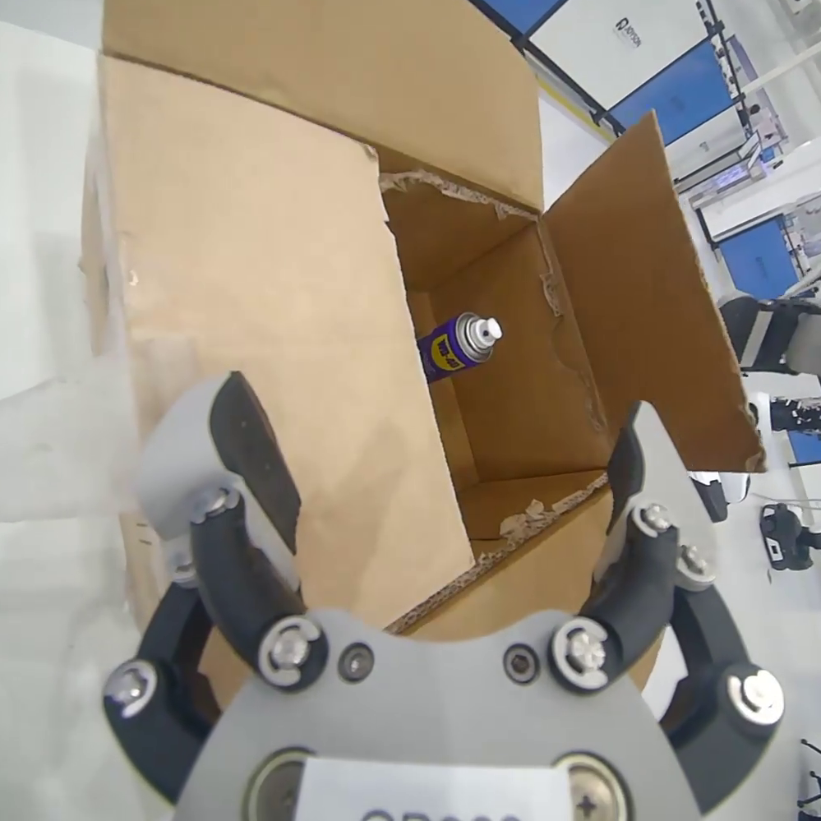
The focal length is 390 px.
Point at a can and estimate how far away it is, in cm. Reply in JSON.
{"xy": [456, 349], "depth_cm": 31.6}
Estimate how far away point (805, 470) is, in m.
3.637
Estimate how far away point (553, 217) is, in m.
0.330
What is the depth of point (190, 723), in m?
0.065
